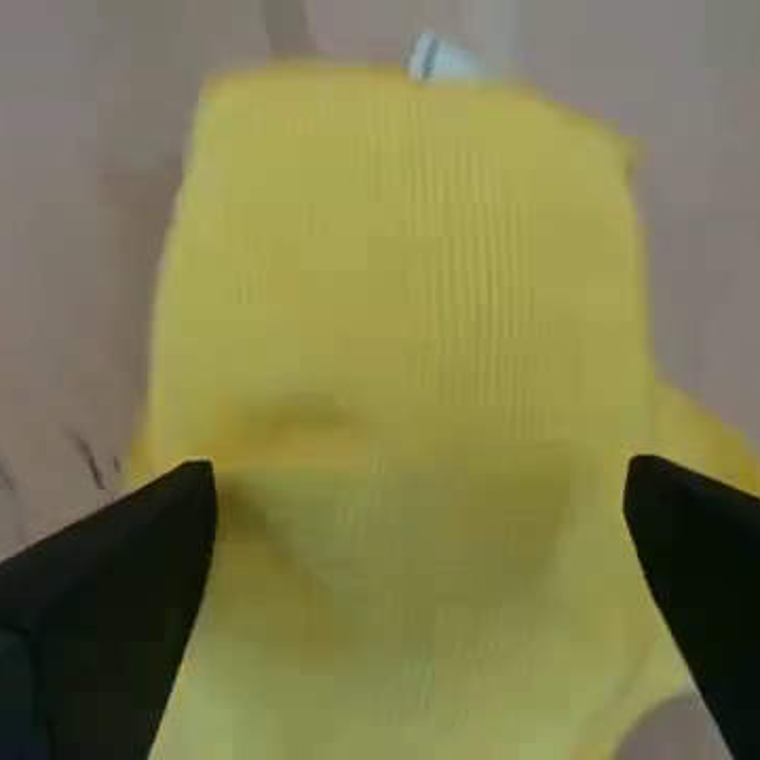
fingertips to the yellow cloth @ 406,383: 1.9 centimeters.
